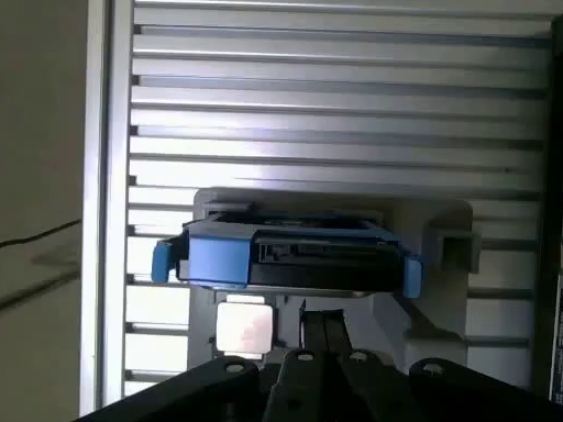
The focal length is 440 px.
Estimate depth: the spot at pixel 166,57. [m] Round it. 0.34 m.
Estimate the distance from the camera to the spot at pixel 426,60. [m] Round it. 0.33 m.
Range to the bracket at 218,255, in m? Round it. 0.19 m.
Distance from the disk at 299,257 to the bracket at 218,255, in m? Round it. 0.03 m.
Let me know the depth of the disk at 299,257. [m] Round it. 0.19 m.
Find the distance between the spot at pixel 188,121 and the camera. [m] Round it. 0.34 m.
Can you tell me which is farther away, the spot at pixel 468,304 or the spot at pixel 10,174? The spot at pixel 10,174.
